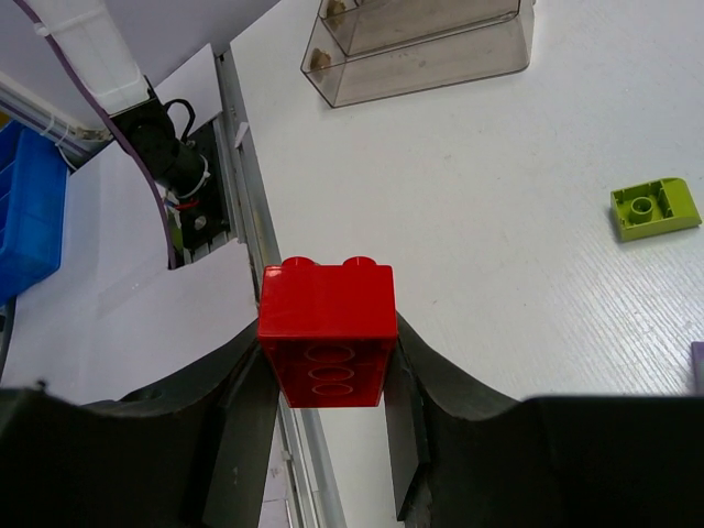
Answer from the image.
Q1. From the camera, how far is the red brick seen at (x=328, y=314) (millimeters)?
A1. Around 99 mm

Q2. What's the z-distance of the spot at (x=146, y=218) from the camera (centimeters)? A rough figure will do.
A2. Around 63 cm

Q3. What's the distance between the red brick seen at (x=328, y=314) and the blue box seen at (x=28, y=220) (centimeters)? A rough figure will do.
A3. Around 80 cm

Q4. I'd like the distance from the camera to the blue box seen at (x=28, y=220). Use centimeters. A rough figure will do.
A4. Around 70 cm

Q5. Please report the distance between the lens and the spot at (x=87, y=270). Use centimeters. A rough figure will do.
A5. Around 67 cm

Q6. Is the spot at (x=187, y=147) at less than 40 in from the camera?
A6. Yes

